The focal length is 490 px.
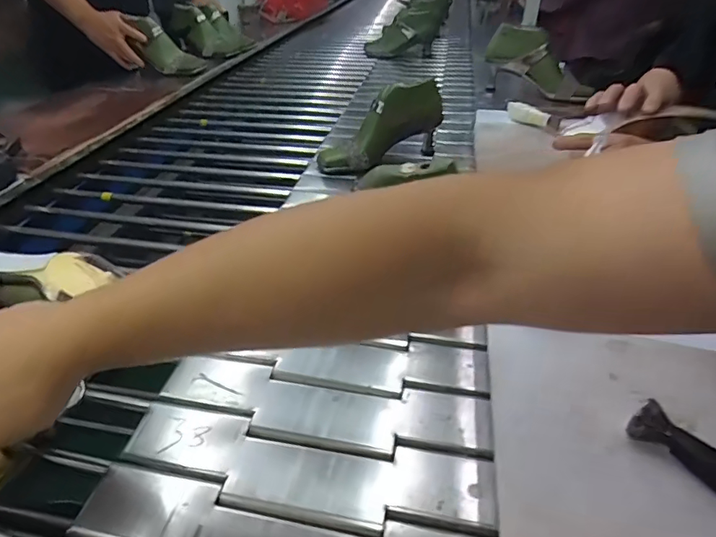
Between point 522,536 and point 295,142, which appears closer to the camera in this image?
point 522,536

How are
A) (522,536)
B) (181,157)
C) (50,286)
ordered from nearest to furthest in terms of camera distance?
(522,536) → (50,286) → (181,157)

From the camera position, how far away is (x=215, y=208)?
30.14 inches

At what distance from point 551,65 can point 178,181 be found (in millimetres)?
812

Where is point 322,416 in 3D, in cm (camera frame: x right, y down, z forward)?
(-3.2, 13.0, 42.9)

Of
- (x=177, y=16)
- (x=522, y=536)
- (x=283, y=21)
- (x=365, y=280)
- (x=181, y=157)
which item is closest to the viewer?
(x=365, y=280)

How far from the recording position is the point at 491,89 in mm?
1127

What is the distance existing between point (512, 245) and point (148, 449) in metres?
0.343

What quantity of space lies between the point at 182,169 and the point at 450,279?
2.420ft

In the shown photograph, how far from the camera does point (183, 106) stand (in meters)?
1.216

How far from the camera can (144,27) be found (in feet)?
4.154

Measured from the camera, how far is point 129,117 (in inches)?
42.81

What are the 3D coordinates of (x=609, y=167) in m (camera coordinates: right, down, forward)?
(0.126, -0.051, 0.251)

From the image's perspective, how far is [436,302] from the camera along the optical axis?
10.24 inches

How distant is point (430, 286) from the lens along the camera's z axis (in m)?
0.253

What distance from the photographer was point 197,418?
42.6 centimetres

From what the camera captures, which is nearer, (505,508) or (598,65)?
(505,508)

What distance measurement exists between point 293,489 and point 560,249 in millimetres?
271

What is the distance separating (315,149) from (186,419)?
2.168 feet

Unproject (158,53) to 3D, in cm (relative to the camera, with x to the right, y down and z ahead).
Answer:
(-54.4, -58.7, 130.9)

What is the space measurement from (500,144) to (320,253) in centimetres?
66.1

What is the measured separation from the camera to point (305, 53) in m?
1.827
